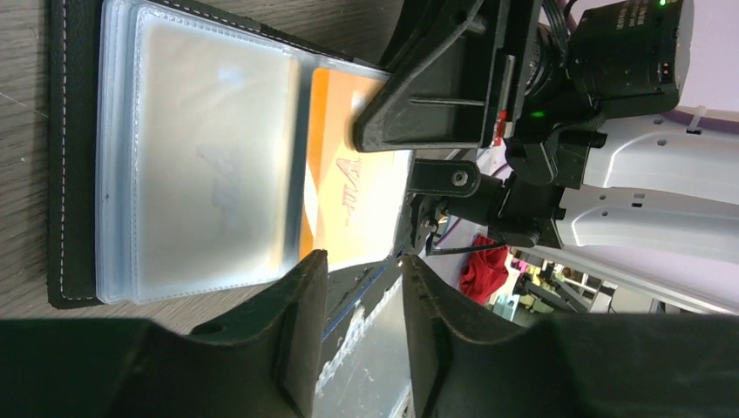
Q1. Does point (704,149) lie farther from the camera than point (391,297)?
A1. No

Q2. what is distance of point (423,24) to the camera
Reply in plain English.
A2. The distance from the camera to point (423,24) is 191 mm.

Q3. How much further away from here is point (552,224) than point (534,97)? Reply in plain English.
A3. Behind point (534,97), at a greater camera distance, sits point (552,224), by 114 mm.

Q4. Who's closer to the camera, point (722,231) or point (67,205)? Reply in plain English.
A4. Of point (722,231) and point (67,205), the one in front from the camera's view is point (67,205).

